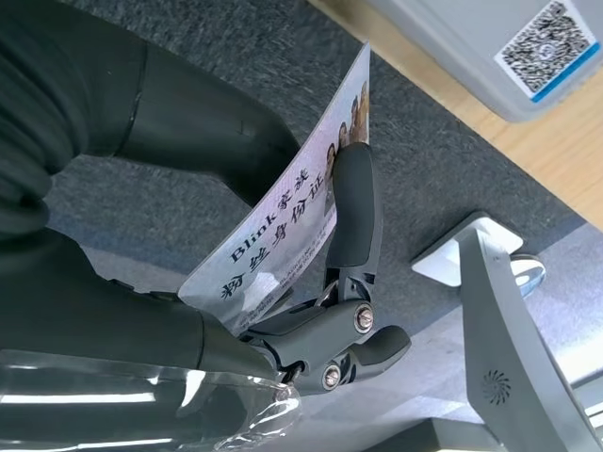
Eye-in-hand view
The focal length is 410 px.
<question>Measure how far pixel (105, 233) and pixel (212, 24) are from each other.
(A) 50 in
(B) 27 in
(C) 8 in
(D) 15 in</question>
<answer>(B) 27 in</answer>
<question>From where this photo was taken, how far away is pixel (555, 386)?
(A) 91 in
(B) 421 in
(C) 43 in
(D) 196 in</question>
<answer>(C) 43 in</answer>
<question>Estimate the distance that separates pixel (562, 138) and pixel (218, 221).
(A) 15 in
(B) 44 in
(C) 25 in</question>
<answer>(B) 44 in</answer>
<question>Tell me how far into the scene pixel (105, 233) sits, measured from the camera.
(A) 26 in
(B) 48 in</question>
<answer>(B) 48 in</answer>
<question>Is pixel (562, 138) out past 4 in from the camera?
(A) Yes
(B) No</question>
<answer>(A) Yes</answer>
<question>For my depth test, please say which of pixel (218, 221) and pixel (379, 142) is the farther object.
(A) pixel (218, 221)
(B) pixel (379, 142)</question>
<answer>(A) pixel (218, 221)</answer>
